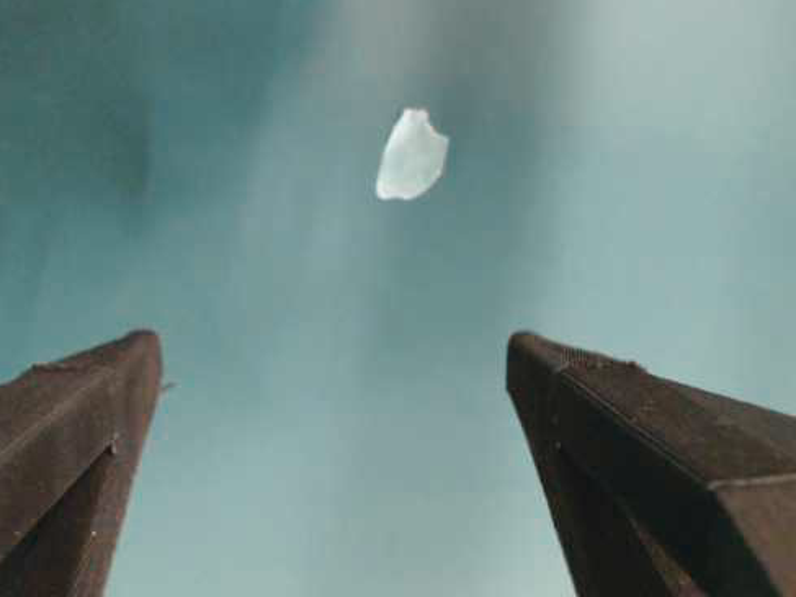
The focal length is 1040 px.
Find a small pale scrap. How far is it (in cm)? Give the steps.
Pixel: (415, 149)
Edges: (404, 198), (424, 111)
Size in pixels = √((424 − 404)² + (198 − 111)²) = 89 px
True size ≈ 1.7 cm
Depth = focal length × true size ÷ size in pixels = 1040 × 1.7 ÷ 89 = 19.9 cm
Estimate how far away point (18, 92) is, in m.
0.191
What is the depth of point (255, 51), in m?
0.196
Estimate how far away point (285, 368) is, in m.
0.197
